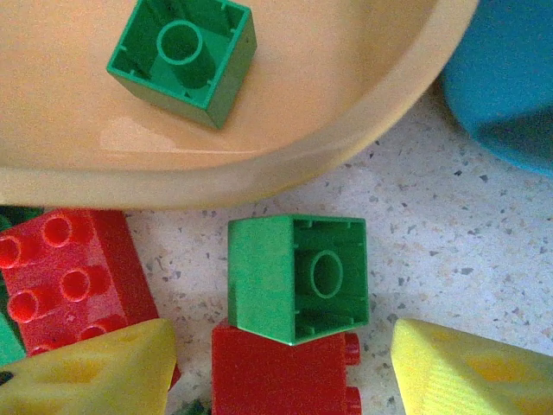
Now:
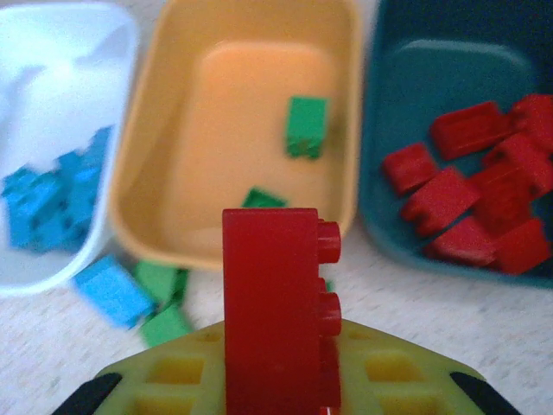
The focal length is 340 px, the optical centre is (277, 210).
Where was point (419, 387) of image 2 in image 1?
on the gripper
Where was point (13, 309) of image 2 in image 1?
out of view
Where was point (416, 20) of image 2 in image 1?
out of view
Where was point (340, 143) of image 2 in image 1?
out of view
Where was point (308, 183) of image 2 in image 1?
out of view
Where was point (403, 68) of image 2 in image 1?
out of view
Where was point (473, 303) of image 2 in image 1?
out of view
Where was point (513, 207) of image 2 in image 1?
out of view
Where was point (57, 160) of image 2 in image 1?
out of view
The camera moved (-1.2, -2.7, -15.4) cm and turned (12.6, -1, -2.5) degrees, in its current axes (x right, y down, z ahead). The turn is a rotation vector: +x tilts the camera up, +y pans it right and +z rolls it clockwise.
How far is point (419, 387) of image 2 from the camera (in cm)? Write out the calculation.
Match in image 1: it moves with the camera, so can't triangulate
Estimated depth ~ 5.8 cm
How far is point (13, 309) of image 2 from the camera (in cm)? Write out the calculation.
Match in image 1: out of view, so can't triangulate
Estimated depth ~ 27.5 cm
